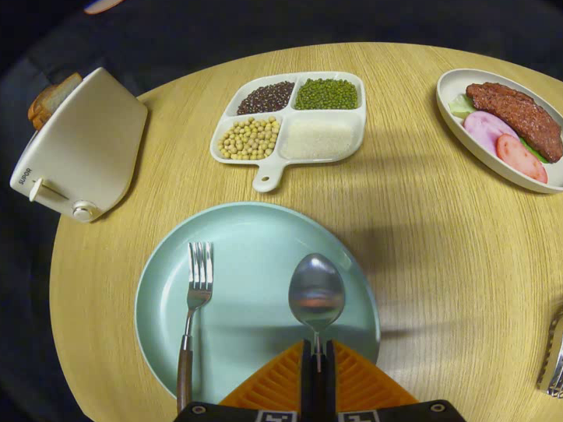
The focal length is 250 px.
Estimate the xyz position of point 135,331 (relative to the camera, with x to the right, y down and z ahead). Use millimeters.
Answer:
(-172, 143, 221)

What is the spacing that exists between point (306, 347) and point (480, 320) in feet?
0.467

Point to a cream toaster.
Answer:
(82,145)

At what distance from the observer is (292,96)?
0.885 feet

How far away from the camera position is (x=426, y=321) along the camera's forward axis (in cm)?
15.1

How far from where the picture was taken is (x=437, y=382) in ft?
0.408

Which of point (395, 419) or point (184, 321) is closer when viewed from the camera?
point (395, 419)

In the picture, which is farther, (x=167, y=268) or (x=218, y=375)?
(x=167, y=268)

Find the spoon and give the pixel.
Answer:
(316, 297)

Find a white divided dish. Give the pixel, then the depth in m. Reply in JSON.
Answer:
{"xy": [291, 126], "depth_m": 0.251}

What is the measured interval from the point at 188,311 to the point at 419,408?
0.196 metres

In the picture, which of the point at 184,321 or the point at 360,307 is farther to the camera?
the point at 184,321

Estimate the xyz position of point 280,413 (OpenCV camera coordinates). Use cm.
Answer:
(-0.4, 7.3, 5.7)

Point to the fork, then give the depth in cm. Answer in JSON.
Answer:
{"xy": [195, 305], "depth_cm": 19.7}

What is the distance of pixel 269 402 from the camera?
2.76 inches

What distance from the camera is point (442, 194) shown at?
190mm

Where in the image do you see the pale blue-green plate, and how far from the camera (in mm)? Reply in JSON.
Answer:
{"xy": [251, 247], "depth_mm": 208}

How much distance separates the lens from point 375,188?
21.1 cm

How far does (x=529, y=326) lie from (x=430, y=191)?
170mm

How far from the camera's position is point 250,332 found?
0.596 ft

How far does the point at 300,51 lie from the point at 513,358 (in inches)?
21.86

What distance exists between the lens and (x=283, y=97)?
0.281m
